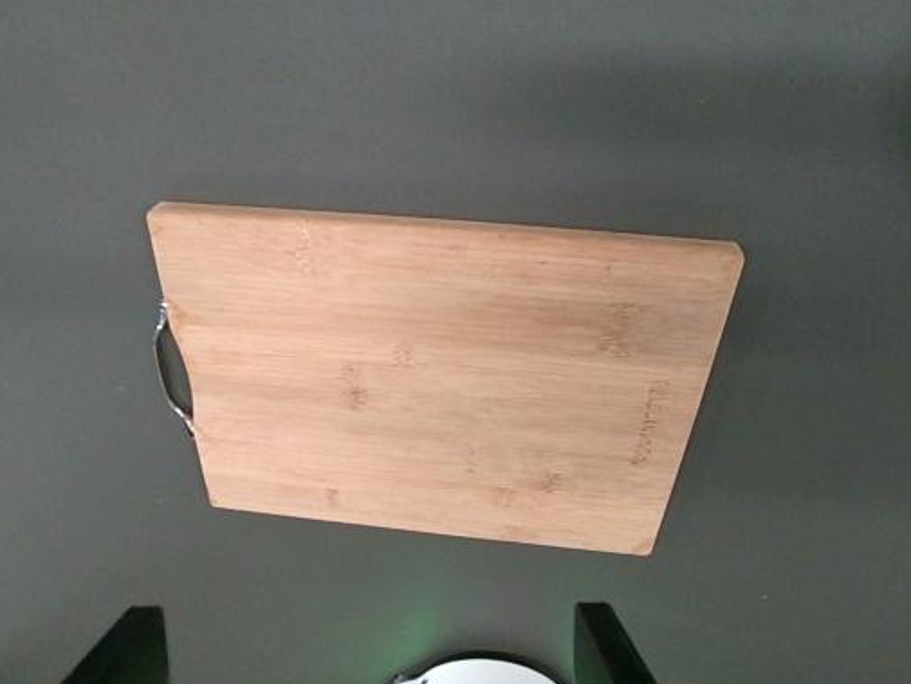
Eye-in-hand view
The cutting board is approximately 324 millimetres in width.
